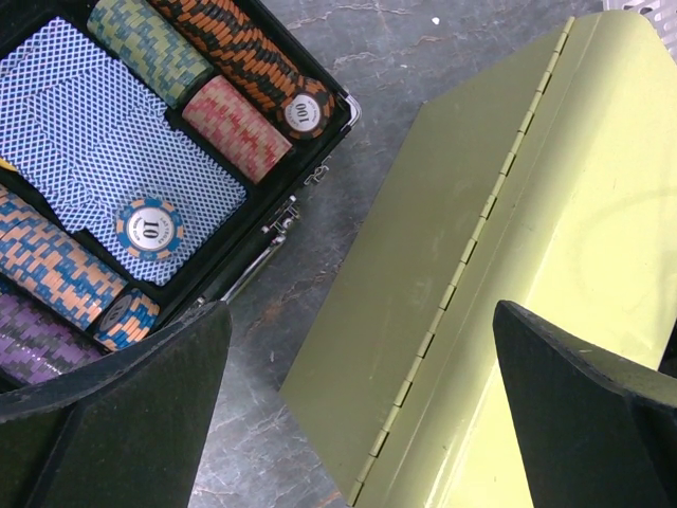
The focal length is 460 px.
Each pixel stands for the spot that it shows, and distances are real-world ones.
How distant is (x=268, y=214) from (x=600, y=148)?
0.209m

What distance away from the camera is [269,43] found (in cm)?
32.2

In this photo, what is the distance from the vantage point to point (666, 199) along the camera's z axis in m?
0.242

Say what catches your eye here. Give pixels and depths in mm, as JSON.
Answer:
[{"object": "case", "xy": [229, 265], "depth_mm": 330}]

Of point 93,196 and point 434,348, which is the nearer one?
point 434,348

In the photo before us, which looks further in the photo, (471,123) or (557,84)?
(471,123)

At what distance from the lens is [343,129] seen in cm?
33.8

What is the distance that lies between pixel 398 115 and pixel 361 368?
23.3 cm

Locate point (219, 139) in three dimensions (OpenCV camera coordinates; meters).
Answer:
(-0.079, -0.077, 0.311)

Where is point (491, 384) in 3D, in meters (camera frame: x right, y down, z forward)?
(0.067, 0.057, 0.195)

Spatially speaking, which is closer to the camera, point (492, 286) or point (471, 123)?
point (492, 286)

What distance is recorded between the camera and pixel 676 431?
6.0 cm

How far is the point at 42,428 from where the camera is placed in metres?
0.065

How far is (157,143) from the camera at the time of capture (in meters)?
0.312

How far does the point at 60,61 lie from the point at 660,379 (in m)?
0.345

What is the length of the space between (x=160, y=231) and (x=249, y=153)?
0.254 feet

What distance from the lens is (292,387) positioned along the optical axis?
0.346 meters

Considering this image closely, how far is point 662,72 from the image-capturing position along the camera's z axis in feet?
0.745
